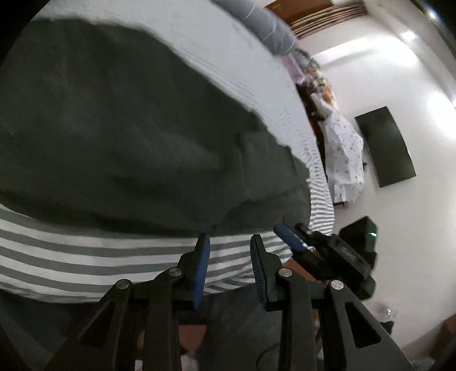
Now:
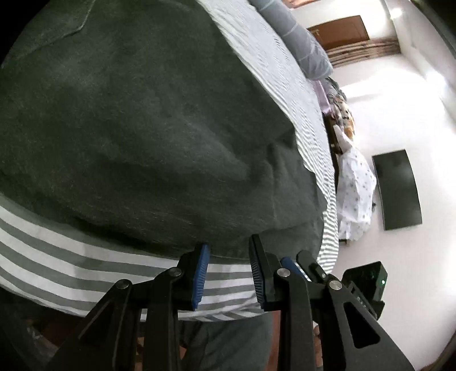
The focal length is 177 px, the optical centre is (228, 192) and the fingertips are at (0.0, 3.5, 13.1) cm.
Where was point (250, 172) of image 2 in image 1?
[219, 162]
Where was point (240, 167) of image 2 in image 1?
[213, 159]
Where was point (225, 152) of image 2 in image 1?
[200, 149]
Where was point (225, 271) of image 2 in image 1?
[221, 242]
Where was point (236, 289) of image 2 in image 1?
[233, 257]
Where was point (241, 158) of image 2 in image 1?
[213, 151]
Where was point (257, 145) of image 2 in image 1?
[226, 137]
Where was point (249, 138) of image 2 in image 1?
[218, 133]
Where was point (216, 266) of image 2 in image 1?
[214, 238]
